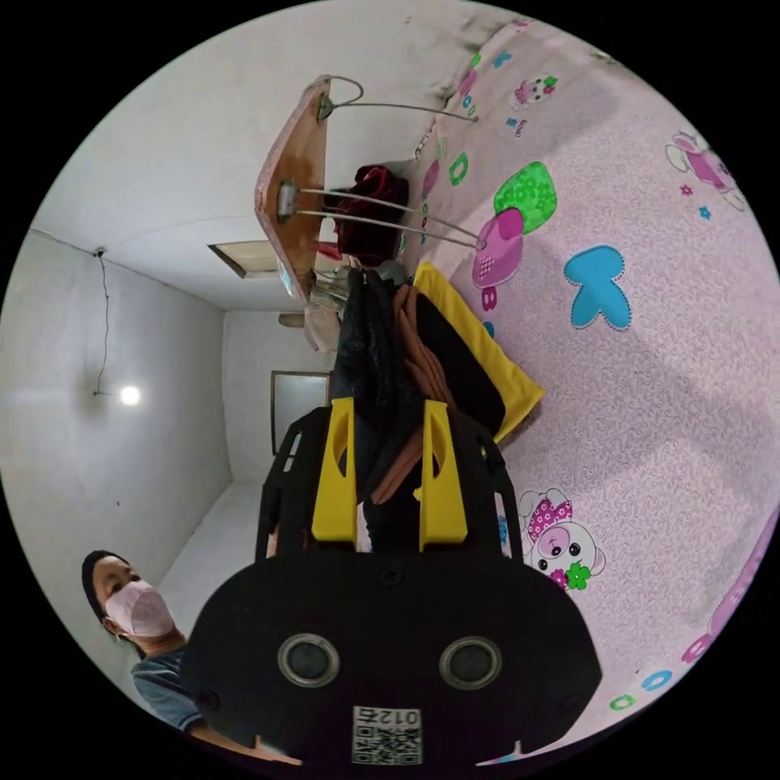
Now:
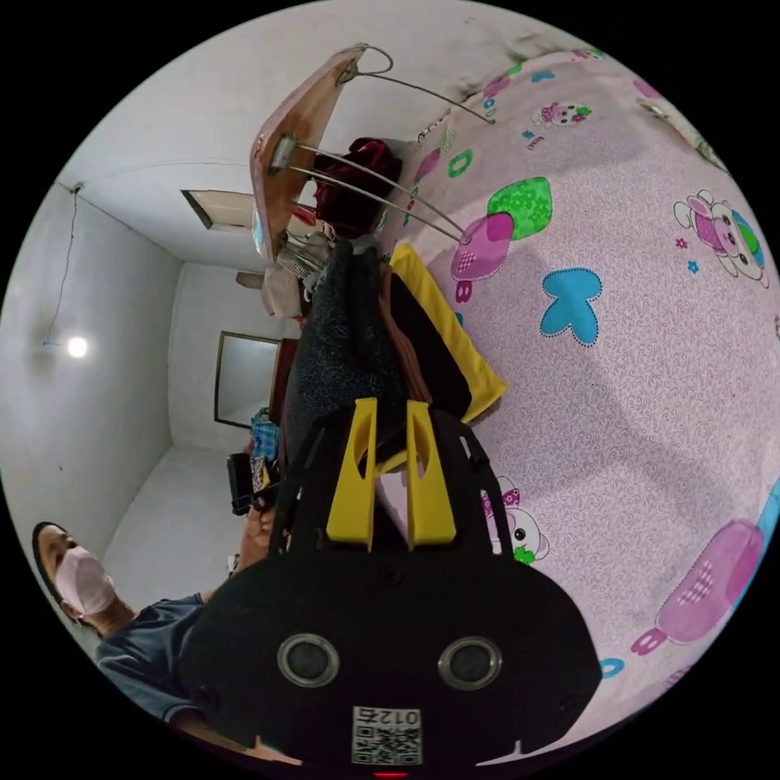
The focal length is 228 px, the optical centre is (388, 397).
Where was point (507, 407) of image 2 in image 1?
[549, 412]
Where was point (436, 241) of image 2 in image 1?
[454, 253]
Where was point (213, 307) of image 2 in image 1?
[260, 349]
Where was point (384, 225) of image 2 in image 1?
[405, 248]
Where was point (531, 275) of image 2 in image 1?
[551, 266]
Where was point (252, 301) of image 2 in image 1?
[297, 339]
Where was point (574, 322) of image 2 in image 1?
[604, 306]
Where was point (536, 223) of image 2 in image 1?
[544, 210]
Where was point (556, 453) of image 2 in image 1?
[607, 456]
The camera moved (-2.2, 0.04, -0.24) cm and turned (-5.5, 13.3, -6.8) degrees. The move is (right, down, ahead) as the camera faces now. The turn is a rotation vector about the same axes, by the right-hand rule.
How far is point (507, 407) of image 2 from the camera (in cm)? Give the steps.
In image 1: (549, 412)
Lens distortion: too large to triangulate
Depth by eye: about 26.5 cm
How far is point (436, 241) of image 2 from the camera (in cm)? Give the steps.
In image 1: (454, 253)
Lens distortion: too large to triangulate
Depth by eye: about 42.4 cm
